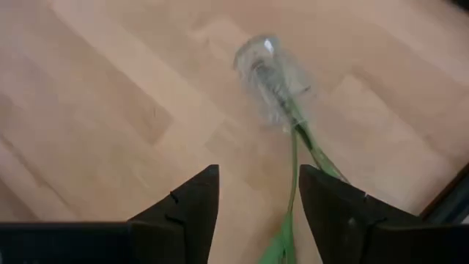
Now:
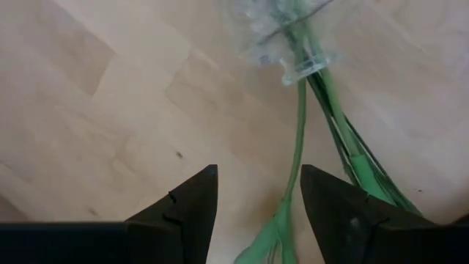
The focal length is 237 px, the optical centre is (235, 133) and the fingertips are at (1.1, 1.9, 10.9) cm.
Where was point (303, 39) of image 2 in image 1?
[291, 111]
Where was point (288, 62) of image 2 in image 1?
[285, 120]
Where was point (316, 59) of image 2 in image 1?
[299, 119]
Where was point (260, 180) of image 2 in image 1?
[269, 203]
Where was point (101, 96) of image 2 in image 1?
[159, 146]
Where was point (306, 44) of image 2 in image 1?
[294, 113]
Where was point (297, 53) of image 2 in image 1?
[289, 118]
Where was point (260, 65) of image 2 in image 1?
[269, 123]
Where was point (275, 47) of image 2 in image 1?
[279, 111]
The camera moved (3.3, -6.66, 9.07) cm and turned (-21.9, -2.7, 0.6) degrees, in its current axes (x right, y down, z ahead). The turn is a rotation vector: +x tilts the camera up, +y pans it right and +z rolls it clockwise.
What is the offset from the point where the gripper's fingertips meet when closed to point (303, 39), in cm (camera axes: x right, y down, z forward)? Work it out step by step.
Match in image 1: (291, 111)
Lens distortion: small
With the camera's turn undone = (291, 111) rotated by (21.9, 2.7, -0.6) degrees = (310, 9)
Disparity in y = 9 - 39 = -30 px
Pixels from centre = 9 - 133 = -124 px
Depth = (focal length · move down - pixels from centre · move ahead) / disparity = (237 · (-6.66) - (-124) · 9.07) / (-30) = (-1578.42 - (-1124.68)) / (-30) = -453.74 / (-30) = 15.1 cm
Right of the camera = (x - centre x) · depth / focal length = (303 - 235) · 15.1 / 237 = 4.3 cm
Down from the camera = (y - centre y) · depth / focal length = (39 - 133) · 15.1 / 237 = -6.0 cm
Offset = (right, down, depth) - fingertips = (4.3, -6.0, 15.1) - (1.1, 1.9, 10.9) = (3.2, -7.9, 4.2) cm
Is that point where the fingertips would close? no
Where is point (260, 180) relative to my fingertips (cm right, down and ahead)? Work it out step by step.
Match in image 1: (269, 203)
Lens distortion: small
With the camera's turn undone = (269, 203) rotated by (21.9, 2.7, -0.6) degrees = (279, 110)
Disparity in y = 110 - 180 = -70 px
Pixels from centre = 110 - 133 = -23 px
Depth = (focal length · move down - pixels from centre · move ahead) / disparity = (237 · (-6.66) - (-23) · 9.07) / (-70) = (-1578.42 - (-208.61)) / (-70) = -1369.81 / (-70) = 19.6 cm
Right of the camera = (x - centre x) · depth / focal length = (260 - 235) · 19.6 / 237 = 2.1 cm
Down from the camera = (y - centre y) · depth / focal length = (180 - 133) · 19.6 / 237 = 3.9 cm
Offset = (right, down, depth) - fingertips = (2.1, 3.9, 19.6) - (1.1, 1.9, 10.9) = (1.0, 2.0, 8.7) cm
Is that point where the fingertips would close? no
